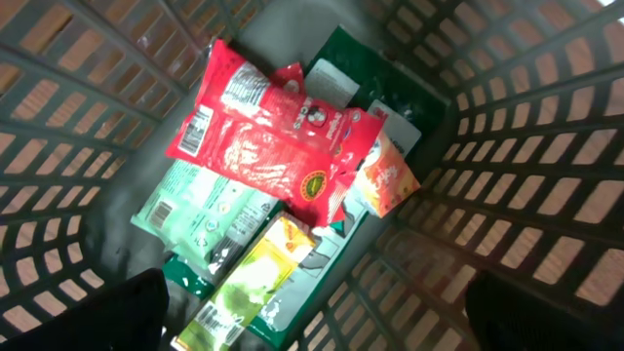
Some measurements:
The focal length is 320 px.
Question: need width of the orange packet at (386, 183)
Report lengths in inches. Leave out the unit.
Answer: 2.0

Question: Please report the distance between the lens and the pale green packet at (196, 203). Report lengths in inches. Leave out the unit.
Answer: 11.4

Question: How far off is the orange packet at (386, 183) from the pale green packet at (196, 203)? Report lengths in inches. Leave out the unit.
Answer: 6.9

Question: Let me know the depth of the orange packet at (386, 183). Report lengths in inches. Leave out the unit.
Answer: 11.5

